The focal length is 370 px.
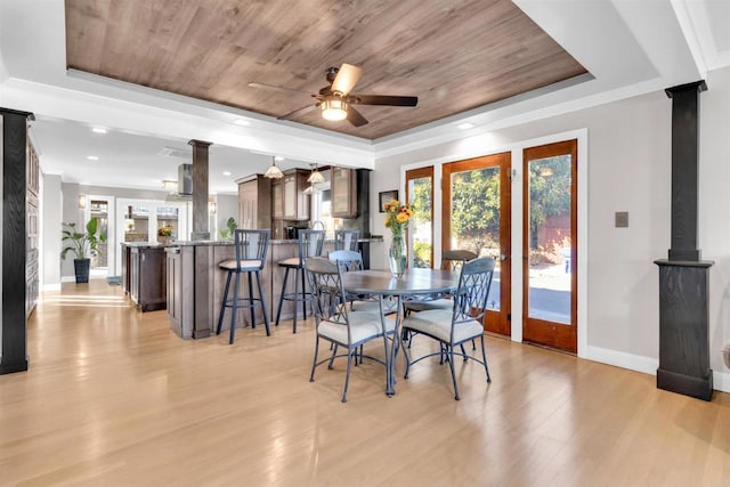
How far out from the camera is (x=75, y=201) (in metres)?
8.48

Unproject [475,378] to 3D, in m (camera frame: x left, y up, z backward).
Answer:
(-0.84, -1.03, -2.86)

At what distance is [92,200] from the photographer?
9094 mm

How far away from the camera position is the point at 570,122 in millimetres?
3418

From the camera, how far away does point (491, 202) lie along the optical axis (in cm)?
410

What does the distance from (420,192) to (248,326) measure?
2719 mm

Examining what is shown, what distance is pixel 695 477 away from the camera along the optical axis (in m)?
1.71

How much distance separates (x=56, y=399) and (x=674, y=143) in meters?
4.64

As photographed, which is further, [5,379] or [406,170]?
[406,170]

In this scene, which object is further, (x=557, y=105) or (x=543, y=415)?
(x=557, y=105)

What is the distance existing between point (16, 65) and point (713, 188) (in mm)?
4986

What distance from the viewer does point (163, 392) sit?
8.45ft

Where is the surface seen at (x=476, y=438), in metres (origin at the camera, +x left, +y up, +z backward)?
(-0.60, -1.05, -2.01)

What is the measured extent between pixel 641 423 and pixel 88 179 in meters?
10.4

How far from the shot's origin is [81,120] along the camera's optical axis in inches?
127

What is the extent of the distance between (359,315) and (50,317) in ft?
14.6

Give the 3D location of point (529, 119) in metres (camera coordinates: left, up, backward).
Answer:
(-1.64, 1.23, -3.71)

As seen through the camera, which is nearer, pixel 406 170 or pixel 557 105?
pixel 557 105

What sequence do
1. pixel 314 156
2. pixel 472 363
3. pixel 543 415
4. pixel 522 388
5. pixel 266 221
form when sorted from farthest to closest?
pixel 266 221 > pixel 314 156 > pixel 472 363 > pixel 522 388 > pixel 543 415

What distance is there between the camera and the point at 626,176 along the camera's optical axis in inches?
121

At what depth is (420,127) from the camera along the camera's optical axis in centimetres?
453

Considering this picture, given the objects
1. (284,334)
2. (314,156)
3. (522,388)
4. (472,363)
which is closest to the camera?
(522,388)

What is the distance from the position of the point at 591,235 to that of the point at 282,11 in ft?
9.80
